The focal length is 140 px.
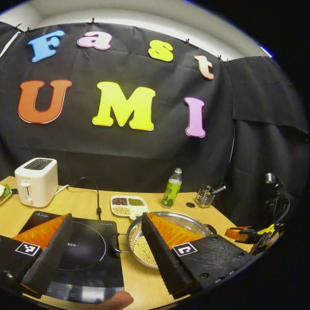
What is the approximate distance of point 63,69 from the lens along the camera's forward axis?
48.0 cm

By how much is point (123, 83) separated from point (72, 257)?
2.764 feet

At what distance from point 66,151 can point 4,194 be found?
410 millimetres

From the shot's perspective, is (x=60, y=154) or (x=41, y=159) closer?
(x=41, y=159)

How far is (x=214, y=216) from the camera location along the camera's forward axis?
0.56 m

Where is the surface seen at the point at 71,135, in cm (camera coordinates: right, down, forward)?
(-41.9, -11.8, 59.5)

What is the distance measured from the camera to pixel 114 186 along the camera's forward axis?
0.74 meters

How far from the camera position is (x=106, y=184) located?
718 millimetres

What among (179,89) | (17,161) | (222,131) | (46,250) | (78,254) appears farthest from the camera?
(222,131)

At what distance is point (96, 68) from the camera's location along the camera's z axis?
22.05 inches

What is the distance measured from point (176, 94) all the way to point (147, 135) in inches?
13.98

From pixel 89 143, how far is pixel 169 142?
45.2 centimetres

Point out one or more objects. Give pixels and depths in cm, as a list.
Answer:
- black induction cooktop (86,253): 21.0 cm
- white toaster (35,181): 30.6 cm

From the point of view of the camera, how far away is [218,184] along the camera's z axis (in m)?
0.97

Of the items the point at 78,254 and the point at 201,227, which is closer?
the point at 78,254

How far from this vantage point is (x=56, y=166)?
47.8 cm

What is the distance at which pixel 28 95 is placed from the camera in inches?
16.80

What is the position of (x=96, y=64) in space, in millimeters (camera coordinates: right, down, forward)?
(-263, -573, 554)
